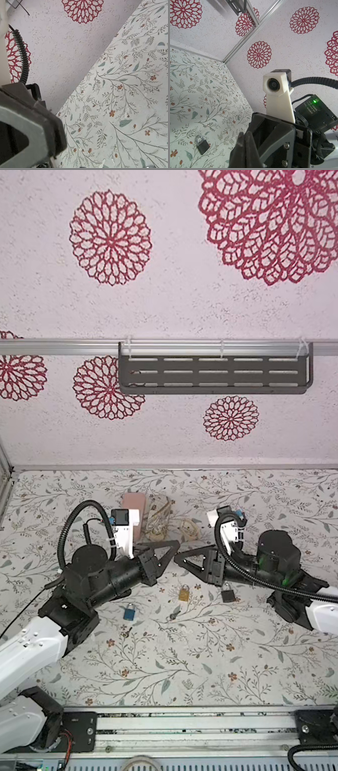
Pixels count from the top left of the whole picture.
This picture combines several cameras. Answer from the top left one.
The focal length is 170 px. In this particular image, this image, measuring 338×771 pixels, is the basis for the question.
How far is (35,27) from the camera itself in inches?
23.68

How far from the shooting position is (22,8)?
1.847ft

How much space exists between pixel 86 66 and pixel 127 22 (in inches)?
8.68

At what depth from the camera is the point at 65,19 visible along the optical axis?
0.637 m

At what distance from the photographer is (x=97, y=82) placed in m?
0.573

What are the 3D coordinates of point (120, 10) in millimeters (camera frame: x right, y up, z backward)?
(143, 286, -714)

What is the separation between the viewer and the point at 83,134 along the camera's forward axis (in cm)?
47.8

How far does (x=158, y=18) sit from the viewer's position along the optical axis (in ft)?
1.734

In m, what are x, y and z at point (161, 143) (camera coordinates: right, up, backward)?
(0.136, -0.100, -0.326)

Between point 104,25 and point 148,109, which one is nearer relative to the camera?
point 148,109

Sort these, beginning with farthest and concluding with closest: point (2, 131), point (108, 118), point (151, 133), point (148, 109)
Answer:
point (108, 118)
point (148, 109)
point (151, 133)
point (2, 131)

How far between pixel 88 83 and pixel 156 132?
304 millimetres

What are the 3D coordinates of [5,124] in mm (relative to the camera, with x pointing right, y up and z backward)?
(-61, -29, -121)

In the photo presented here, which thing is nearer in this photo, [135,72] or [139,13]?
[135,72]

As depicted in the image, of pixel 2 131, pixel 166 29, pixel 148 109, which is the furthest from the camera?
pixel 166 29

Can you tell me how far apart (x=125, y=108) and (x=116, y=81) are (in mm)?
103

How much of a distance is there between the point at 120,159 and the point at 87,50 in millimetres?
451

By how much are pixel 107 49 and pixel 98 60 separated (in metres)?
0.052

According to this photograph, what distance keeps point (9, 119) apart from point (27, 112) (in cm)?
1.3

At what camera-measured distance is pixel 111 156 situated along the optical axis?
0.382 metres

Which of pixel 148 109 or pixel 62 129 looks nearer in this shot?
pixel 62 129

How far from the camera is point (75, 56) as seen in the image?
2.285 feet

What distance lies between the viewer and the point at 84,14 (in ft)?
2.173
